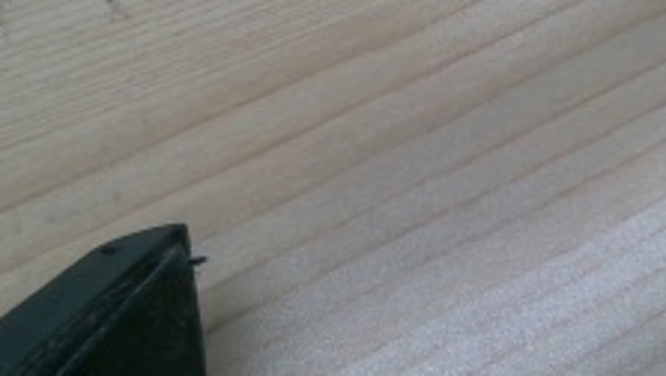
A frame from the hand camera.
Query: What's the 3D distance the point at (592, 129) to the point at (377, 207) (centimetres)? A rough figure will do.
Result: It comes to 4 cm.
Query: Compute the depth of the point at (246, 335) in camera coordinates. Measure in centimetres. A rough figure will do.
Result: I'd estimate 10 cm.
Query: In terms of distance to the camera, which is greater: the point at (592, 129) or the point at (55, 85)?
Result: The point at (55, 85) is deeper.
